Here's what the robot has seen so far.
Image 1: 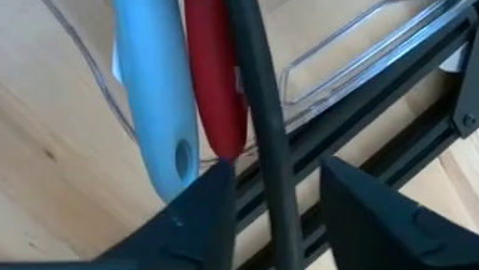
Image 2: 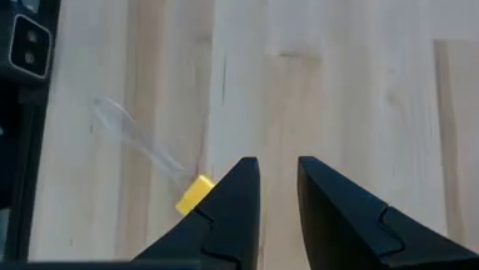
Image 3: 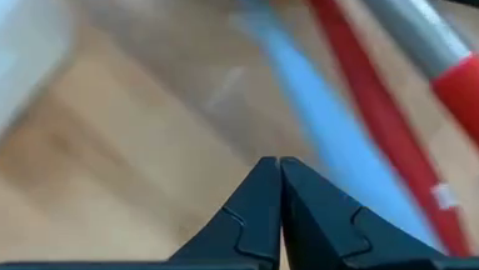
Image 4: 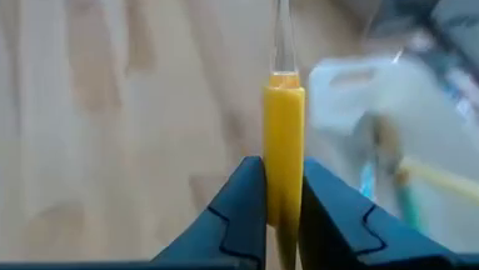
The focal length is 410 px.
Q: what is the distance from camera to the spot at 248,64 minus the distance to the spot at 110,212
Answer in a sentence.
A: The front-to-back separation from the spot at 110,212 back to the spot at 248,64 is 0.128 meters.
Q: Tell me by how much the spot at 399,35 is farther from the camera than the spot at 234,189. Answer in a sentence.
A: Seen from the camera, the spot at 399,35 lies further off than the spot at 234,189 by about 0.475 meters.
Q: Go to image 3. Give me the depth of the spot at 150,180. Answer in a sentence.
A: The spot at 150,180 appears at a camera distance of 0.245 meters.
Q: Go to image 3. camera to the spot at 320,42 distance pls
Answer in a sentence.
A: The photo places the spot at 320,42 at a depth of 0.248 meters.
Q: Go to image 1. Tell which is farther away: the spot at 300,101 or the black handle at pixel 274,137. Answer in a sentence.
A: Between the spot at 300,101 and the black handle at pixel 274,137, the more distant from the lens is the spot at 300,101.
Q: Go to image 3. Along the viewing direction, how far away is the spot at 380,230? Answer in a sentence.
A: The estimated depth of the spot at 380,230 from the camera is 0.067 meters.
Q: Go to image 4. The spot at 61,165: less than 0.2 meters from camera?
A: No.
